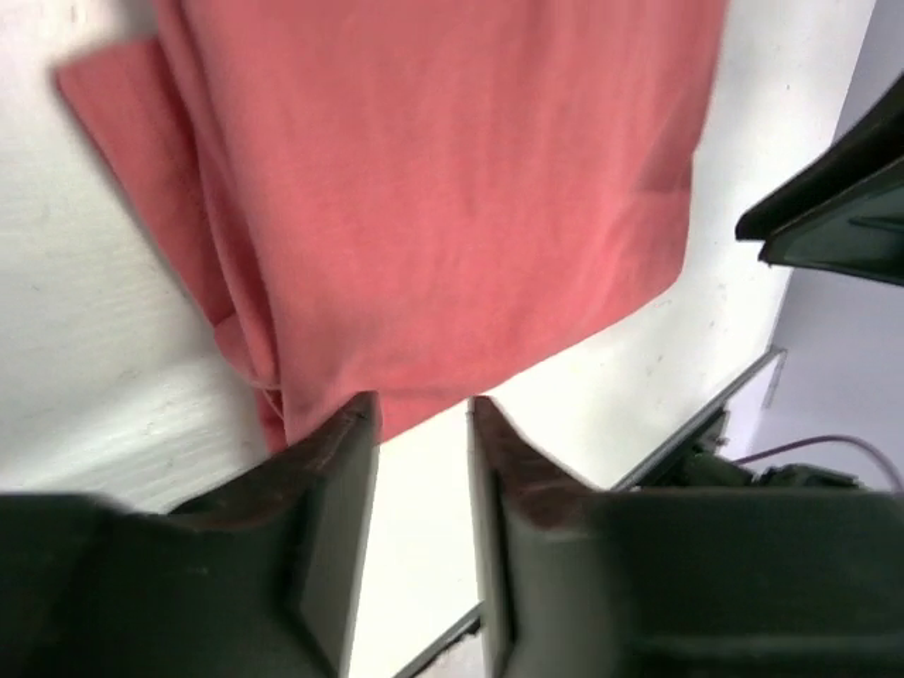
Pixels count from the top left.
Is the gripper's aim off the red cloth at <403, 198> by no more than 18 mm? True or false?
false

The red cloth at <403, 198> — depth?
162 mm

